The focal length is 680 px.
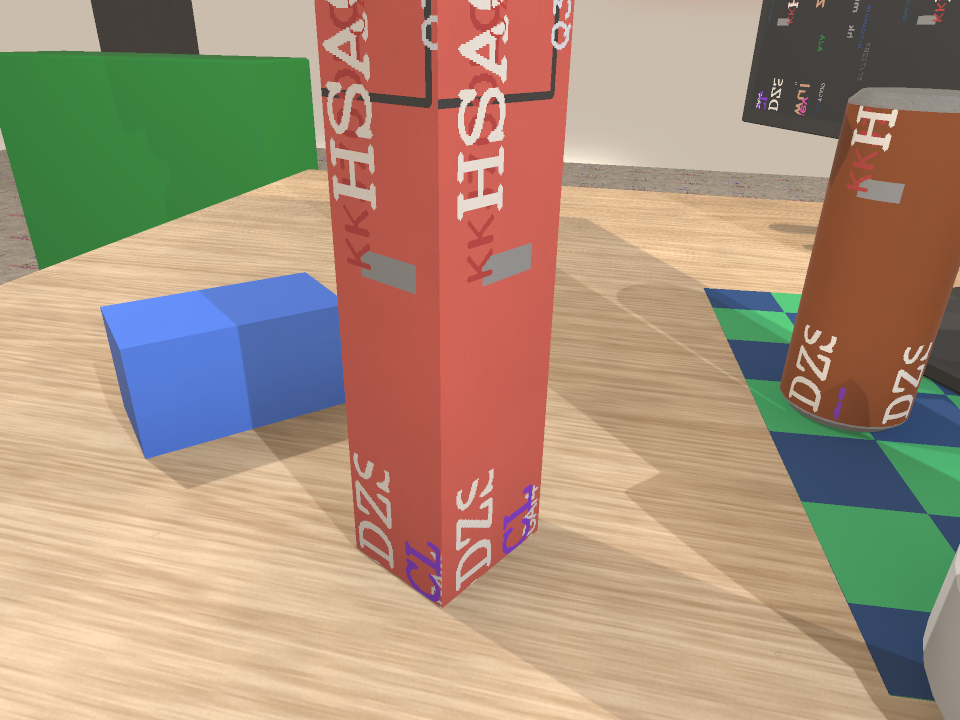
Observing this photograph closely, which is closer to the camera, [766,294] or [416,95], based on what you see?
[416,95]

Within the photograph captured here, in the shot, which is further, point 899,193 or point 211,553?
point 899,193

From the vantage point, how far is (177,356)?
0.833ft

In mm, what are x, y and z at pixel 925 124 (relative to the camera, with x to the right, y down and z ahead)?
(154, -82, 234)

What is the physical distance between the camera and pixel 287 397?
287mm

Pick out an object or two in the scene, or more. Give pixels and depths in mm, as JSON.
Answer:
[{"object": "block", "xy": [225, 359], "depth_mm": 265}]

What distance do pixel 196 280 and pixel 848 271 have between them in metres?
0.380

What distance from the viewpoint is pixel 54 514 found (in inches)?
9.10

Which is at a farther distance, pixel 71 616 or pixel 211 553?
pixel 211 553

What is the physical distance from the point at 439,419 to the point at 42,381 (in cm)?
24.6

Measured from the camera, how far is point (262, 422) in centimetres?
28.4

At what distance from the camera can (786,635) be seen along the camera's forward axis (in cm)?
19.0

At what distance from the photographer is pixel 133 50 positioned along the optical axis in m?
2.547

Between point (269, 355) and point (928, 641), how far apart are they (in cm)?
23.8

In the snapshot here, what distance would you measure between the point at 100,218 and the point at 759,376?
1233 millimetres

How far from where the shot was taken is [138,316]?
0.269 meters

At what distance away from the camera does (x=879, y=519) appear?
236mm

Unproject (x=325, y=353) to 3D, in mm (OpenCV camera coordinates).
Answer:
(-66, -3, 289)
